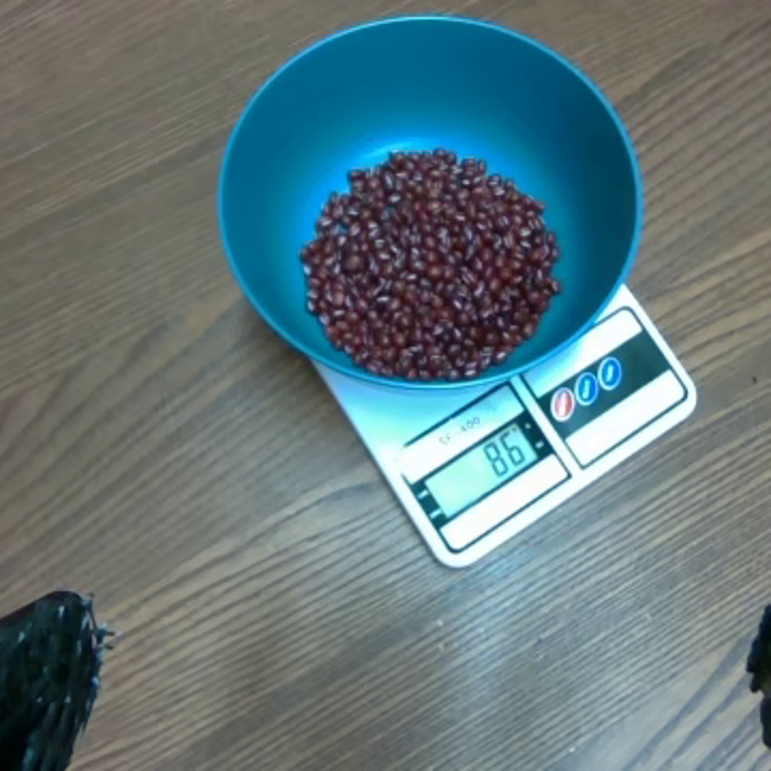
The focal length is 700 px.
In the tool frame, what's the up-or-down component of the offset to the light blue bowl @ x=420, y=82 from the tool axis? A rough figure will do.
Up by 58mm.
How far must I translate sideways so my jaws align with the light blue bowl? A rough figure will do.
Left by 7mm.
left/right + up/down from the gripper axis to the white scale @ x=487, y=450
Right by 25mm and down by 100mm.
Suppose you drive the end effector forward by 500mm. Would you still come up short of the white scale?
No.
